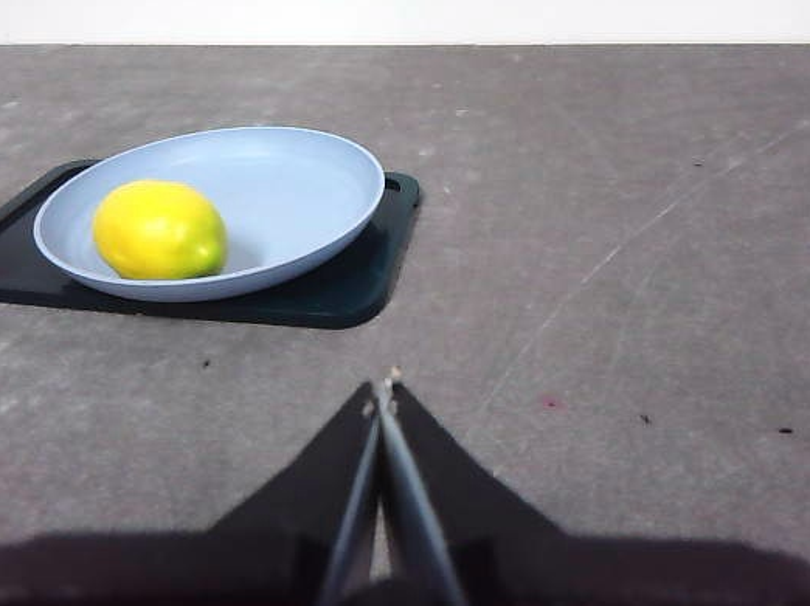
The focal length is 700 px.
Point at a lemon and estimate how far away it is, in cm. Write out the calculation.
Position in the image: (157, 228)
Edges: (93, 229), (224, 229)
Span in pixels = 224 - 93 = 131 px
Actual span ≈ 6.5 cm
Distance = focal length * actual span / span in pixels = 700 * 6.5 / 131 = 34.7 cm
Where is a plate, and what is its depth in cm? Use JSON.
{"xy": [295, 192], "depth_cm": 45.3}
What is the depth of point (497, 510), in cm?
8.4
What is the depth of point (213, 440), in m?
0.292
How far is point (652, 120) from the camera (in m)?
0.552
